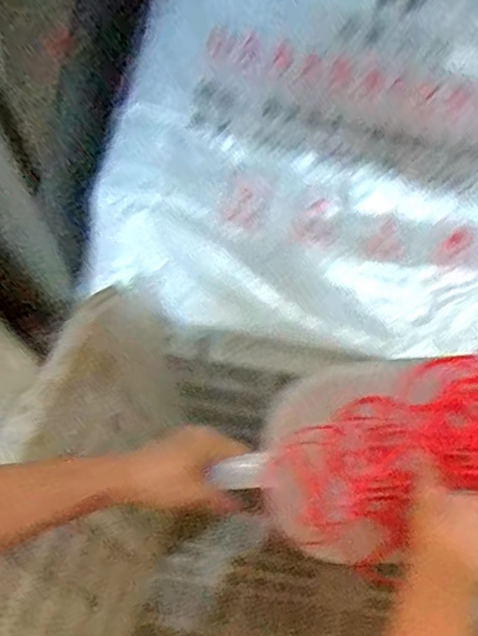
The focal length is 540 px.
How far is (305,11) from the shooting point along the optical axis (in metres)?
0.659

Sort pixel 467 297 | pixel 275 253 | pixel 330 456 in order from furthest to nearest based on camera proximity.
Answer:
pixel 275 253 > pixel 467 297 > pixel 330 456

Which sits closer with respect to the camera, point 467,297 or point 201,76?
point 467,297

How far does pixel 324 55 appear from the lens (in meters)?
0.652

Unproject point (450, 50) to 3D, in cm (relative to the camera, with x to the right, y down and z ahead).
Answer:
(24.2, -28.9, 62.9)

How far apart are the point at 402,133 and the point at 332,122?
0.262ft

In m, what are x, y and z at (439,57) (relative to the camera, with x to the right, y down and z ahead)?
(0.230, -0.281, 0.631)

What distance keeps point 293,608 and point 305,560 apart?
0.061 meters

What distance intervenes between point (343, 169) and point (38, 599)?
1.781ft

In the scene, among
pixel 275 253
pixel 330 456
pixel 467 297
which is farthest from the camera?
pixel 275 253

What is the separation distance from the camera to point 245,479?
46.0 cm

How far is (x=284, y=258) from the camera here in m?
0.624

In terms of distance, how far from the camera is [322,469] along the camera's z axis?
18.19 inches

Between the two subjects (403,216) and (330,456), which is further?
(403,216)

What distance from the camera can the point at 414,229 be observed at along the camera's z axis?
1.974 feet

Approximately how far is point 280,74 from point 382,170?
6.00 inches

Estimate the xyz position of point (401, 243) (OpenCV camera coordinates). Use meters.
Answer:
(0.185, -0.079, 0.603)

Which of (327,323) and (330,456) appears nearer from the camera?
(330,456)

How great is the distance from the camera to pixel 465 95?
61.8 centimetres

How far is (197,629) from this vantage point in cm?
62.1

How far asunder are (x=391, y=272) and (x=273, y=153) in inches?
7.32

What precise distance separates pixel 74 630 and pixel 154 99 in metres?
0.570

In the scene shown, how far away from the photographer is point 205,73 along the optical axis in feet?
2.162
